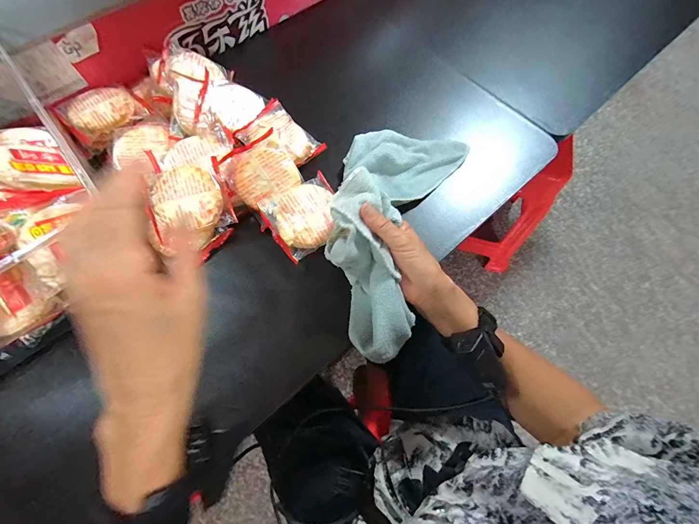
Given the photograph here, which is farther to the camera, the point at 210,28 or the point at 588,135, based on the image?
the point at 588,135

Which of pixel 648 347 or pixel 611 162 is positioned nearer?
pixel 648 347

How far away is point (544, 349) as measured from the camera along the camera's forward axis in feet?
3.532

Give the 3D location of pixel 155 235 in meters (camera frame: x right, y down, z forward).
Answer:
(-0.118, -0.016, 0.192)

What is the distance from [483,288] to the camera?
3.847ft

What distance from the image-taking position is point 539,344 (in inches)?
42.40

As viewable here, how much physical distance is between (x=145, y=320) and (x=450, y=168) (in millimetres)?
406

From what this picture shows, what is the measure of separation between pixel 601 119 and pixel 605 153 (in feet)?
0.693

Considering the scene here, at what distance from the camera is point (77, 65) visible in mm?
420

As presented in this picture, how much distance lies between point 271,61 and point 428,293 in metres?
0.545

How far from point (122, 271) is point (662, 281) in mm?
1654

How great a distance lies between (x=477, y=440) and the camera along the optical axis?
15.46 inches

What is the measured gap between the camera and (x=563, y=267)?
1.211 metres

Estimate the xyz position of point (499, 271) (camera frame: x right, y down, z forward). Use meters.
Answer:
(0.551, 0.035, 1.157)

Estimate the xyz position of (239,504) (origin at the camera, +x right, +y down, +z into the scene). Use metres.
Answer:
(-0.311, 0.686, 0.888)

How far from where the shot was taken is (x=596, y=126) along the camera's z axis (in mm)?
1476

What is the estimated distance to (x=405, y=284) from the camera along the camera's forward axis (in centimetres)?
34.4

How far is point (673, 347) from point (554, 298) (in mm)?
407

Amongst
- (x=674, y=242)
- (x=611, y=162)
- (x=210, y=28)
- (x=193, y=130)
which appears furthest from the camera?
(x=611, y=162)

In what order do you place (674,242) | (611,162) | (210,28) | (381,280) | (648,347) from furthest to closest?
(611,162) → (674,242) → (648,347) → (210,28) → (381,280)

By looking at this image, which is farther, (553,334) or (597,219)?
(597,219)

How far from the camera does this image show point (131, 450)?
182 millimetres

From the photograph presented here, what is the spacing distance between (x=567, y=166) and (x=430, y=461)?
30.49 inches
